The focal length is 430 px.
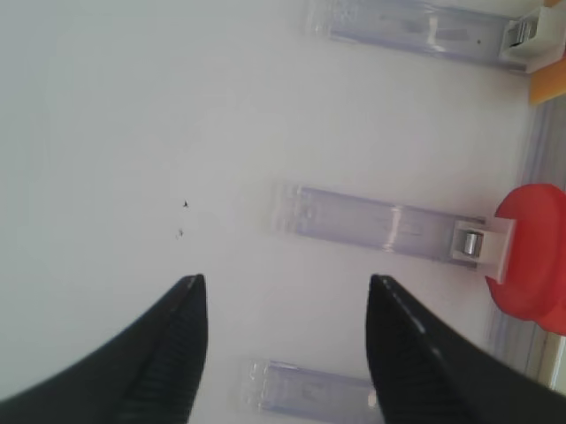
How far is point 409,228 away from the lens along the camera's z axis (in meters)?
0.30

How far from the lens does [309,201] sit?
12.02 inches

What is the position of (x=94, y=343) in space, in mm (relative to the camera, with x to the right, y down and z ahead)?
(-134, 106, 308)

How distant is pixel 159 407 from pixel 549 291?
217mm

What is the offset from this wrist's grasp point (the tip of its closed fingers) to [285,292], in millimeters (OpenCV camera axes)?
(0, 43, 186)

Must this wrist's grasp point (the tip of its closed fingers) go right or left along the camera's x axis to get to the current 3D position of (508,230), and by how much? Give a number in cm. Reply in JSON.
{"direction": "right", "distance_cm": 13.0}

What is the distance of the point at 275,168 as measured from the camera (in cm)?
30.5

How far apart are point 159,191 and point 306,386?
17.3 centimetres

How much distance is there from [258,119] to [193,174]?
6.0 centimetres

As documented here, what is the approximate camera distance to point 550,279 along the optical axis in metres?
0.23

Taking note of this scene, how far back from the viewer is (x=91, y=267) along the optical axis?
0.31 meters

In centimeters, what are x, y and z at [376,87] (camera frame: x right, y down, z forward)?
(6.4, -7.4, 30.3)

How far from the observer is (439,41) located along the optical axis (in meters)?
0.30

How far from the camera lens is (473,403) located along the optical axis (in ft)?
0.21

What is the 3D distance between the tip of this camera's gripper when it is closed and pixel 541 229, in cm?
17.7

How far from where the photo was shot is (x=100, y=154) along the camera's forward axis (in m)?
0.30

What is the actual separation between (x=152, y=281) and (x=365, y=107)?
0.19 m

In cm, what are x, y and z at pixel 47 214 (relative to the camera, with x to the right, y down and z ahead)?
(-16.6, 1.5, 30.6)

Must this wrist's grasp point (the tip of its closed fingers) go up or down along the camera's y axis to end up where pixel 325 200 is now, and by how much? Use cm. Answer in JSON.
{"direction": "up", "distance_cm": 2.3}

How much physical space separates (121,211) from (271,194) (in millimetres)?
106

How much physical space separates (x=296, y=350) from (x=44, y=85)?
0.841 ft

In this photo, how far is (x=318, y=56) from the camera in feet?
0.99
